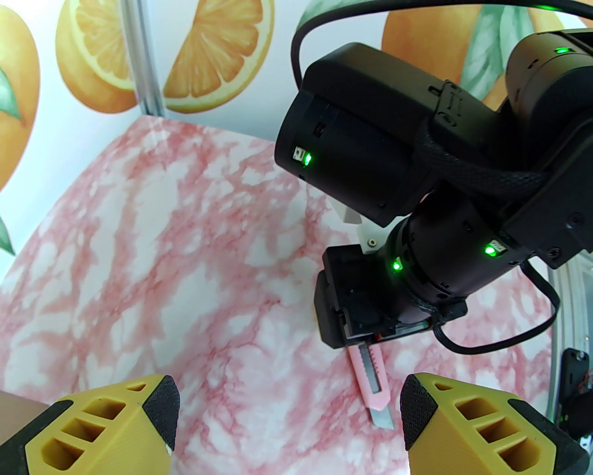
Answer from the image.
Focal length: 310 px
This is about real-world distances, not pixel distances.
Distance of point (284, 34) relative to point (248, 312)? about 339 millimeters
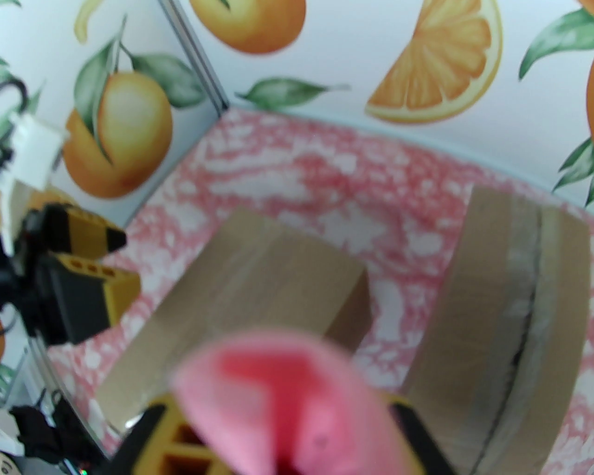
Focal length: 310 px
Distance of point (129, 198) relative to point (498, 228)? about 688 millimeters
